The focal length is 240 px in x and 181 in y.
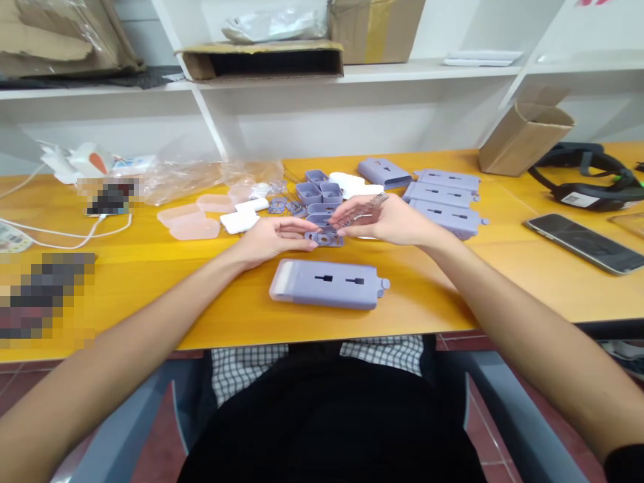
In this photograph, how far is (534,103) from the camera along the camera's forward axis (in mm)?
525

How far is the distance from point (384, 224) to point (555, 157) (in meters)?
0.621

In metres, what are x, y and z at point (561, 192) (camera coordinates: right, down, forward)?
(0.476, -0.131, 0.481)

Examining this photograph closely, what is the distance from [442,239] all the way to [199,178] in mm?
519

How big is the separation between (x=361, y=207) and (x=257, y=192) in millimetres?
266

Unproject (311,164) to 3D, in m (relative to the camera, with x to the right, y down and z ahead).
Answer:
(-0.027, -0.253, 0.572)

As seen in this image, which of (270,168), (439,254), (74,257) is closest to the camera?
(439,254)

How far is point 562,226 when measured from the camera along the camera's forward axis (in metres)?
0.426

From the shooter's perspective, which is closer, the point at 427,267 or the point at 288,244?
the point at 288,244

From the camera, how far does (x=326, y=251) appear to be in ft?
1.302

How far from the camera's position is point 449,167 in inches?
24.20

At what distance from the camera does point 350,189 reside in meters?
0.485

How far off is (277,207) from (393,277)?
0.280m

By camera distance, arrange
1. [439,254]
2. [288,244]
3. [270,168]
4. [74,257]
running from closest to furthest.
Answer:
[439,254] < [288,244] < [74,257] < [270,168]

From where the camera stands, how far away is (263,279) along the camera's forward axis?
1.146 feet

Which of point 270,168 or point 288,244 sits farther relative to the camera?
point 270,168

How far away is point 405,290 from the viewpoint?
34.3 cm

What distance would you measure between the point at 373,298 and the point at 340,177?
1.155 feet

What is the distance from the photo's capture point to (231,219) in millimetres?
423

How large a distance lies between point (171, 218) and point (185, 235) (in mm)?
54

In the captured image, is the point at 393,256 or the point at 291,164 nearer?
the point at 393,256

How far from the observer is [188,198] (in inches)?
19.49

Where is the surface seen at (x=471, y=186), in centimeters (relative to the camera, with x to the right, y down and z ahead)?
(30.0, -14.7, 47.7)
